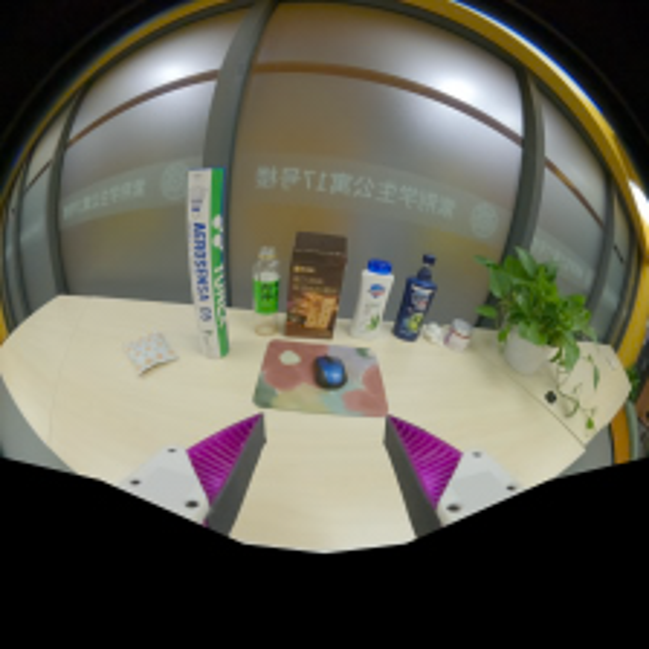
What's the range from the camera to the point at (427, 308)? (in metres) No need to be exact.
0.62
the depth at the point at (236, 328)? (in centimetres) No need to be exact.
63
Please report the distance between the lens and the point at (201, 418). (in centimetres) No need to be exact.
39
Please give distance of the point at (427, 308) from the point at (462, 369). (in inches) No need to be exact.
7
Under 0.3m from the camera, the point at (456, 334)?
No.
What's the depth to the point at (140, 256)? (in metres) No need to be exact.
0.68
